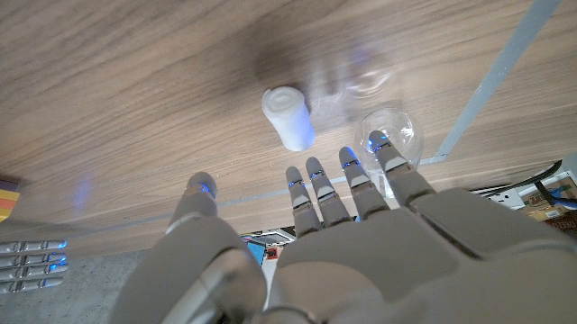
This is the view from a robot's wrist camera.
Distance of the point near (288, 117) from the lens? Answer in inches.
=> The distance from the camera to the point near (288, 117) is 6.2 in.
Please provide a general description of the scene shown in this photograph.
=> A grey robotic hand with several extended fingers reaches over a wood-grain surface marked with strips of grey tape. A white cylindrical object and a clear, transparent round object are on the surface near the fingertips. Part of another robotic hand is visible at the left edge.
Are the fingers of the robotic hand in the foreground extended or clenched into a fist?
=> Extended
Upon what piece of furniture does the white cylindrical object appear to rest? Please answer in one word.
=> Table
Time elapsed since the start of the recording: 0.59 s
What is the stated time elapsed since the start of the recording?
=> The stated elapsed time is 0.59 seconds.
